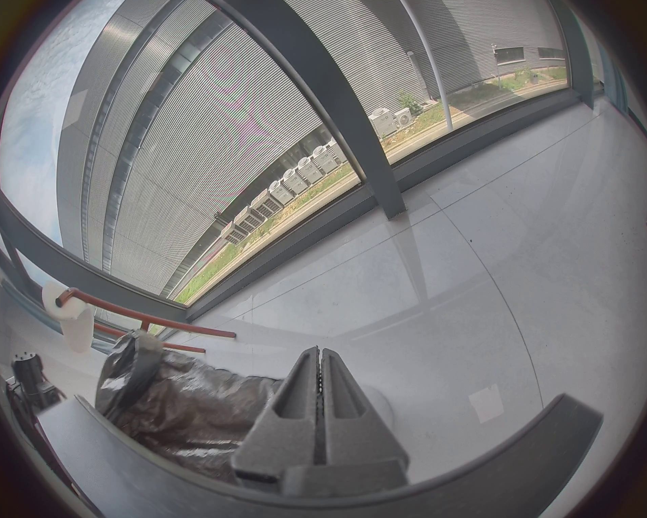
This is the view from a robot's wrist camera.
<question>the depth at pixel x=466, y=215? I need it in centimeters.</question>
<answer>about 38.0 centimeters</answer>
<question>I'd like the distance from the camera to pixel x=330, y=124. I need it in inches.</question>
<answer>about 15.8 inches</answer>
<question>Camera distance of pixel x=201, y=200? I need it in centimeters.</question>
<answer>about 52.4 centimeters</answer>
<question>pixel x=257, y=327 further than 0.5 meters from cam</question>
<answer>yes</answer>
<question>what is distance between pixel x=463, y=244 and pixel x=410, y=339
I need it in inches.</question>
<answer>about 10.3 inches</answer>
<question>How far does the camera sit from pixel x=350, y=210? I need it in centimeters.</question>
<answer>about 56.6 centimeters</answer>
